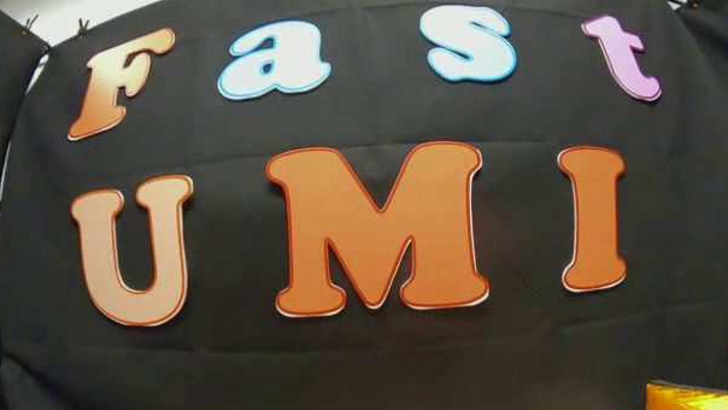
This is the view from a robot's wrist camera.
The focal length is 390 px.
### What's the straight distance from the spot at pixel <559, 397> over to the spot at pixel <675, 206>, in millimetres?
552 millimetres

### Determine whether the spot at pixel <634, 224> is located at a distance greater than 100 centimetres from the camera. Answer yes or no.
no

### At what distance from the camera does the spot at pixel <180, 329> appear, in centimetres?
64.3 centimetres

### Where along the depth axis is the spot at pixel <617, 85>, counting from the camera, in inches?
27.9 inches

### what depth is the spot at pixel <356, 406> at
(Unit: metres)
0.632 metres

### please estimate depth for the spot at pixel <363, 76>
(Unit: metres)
0.713 metres

